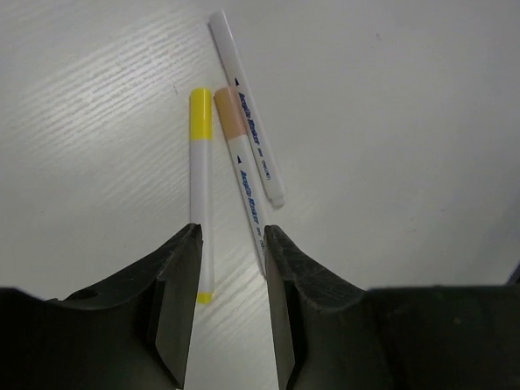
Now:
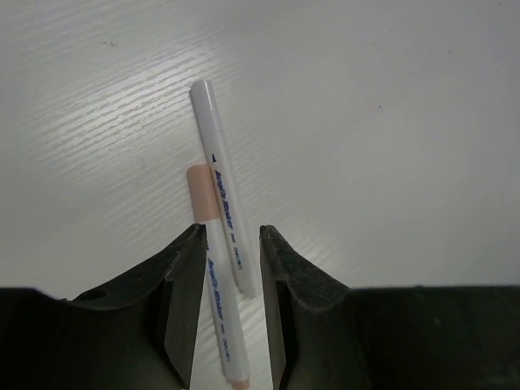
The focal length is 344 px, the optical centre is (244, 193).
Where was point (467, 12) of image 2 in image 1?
out of view
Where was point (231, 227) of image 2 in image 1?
[258, 142]
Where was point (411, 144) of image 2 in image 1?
[409, 68]
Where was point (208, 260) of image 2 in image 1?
[241, 172]
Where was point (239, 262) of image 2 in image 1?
[267, 173]
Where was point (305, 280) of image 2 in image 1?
on the gripper
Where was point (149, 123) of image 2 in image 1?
[176, 52]
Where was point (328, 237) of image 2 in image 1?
[341, 152]
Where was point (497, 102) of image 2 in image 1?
[484, 28]
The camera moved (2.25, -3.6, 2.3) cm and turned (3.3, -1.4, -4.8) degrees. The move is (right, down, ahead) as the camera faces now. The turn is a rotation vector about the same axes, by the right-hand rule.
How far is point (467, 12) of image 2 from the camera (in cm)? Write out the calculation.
Match in image 1: out of view, so can't triangulate
Depth by eye ≈ 28.0 cm
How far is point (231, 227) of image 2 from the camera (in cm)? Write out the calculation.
Match in image 1: (258, 142)
Lens distortion: small
Corrected for the turn = (258, 142) rotated by (-3.3, 1.4, 4.8) degrees = (270, 164)
Shift in y = 164 − 227 = -63 px
Pixels from centre = 164 − 193 = -29 px
Depth = (focal length × move down − pixels from centre × move ahead) / shift = (344 × (-3.6) − (-29) × 2.3) / (-63) = (-1238.4 − (-66.7)) / (-63) = -1171.7 / (-63) = 18.6 cm
